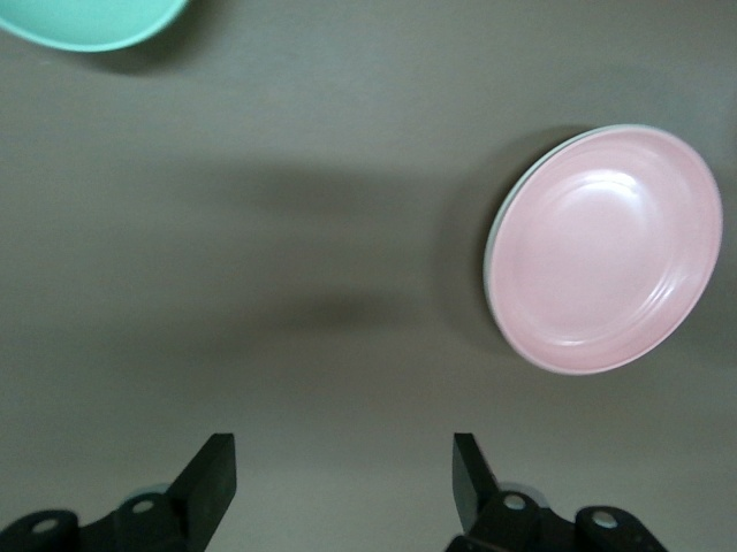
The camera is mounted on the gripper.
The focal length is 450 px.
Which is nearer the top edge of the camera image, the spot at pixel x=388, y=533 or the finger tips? the finger tips
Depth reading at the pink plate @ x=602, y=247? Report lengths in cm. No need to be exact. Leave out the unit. 37
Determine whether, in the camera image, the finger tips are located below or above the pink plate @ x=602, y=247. below
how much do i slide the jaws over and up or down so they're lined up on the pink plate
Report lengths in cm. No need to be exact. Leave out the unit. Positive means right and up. 20, 7
